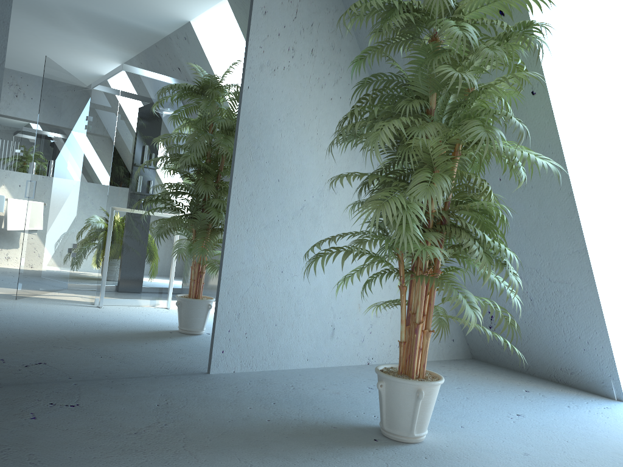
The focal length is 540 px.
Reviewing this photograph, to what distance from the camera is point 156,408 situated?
2.23 meters

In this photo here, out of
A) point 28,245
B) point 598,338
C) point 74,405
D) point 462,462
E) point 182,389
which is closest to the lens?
point 462,462

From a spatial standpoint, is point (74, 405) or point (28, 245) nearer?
point (74, 405)

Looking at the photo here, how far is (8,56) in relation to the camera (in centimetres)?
224

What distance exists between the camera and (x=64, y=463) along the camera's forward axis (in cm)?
164

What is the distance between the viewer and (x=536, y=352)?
3.63m

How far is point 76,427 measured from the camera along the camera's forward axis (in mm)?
1925

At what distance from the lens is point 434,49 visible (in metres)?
2.09

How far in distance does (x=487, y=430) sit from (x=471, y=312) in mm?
774

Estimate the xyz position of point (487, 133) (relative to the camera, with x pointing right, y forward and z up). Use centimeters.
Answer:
(60, 185, 34)

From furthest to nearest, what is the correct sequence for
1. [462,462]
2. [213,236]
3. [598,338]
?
[598,338] → [213,236] → [462,462]

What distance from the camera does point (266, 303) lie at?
304cm

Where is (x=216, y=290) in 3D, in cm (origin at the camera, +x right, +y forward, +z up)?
(-50, 287, -31)

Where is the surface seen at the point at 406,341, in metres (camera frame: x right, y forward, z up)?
(0.40, 2.27, -0.45)

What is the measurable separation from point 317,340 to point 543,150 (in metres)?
1.66

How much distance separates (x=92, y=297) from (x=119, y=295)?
0.12 metres

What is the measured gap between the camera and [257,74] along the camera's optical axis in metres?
2.92

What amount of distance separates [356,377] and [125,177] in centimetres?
169

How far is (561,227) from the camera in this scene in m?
2.95

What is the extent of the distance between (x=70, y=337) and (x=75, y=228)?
49cm

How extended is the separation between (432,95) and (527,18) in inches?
27.4

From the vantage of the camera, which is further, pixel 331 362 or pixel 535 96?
pixel 331 362

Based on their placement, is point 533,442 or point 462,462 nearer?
point 462,462
